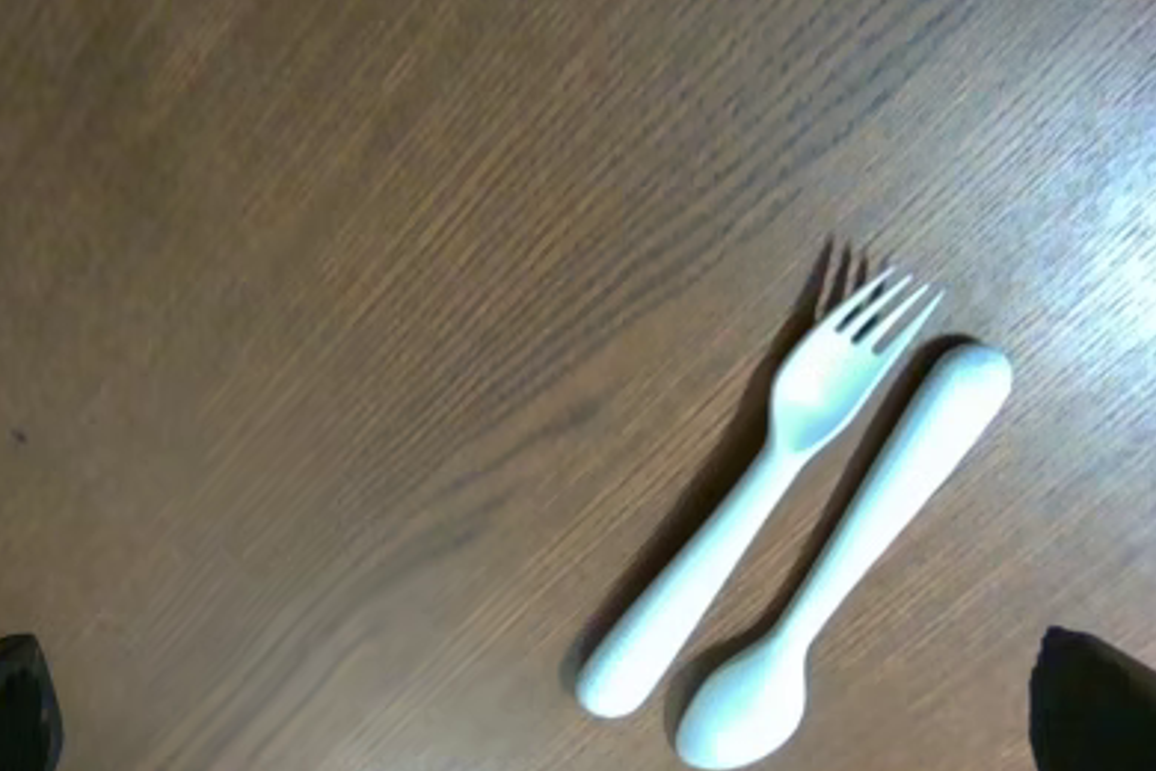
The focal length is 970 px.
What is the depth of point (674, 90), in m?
0.234
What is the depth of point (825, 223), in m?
0.246
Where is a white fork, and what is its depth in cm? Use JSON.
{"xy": [834, 369], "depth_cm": 25.4}
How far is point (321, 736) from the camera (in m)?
0.306
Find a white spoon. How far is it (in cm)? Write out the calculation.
Pixel: (748, 701)
Opposite edges: (702, 770), (1003, 357)
Apparent size = sqrt((1003 - 702)^2 + (770 - 357)^2) = 511 px
True size: about 15.5 cm
Distance from the camera = focal length * true size / apparent size = 970 * 15.5 / 511 = 29.4 cm
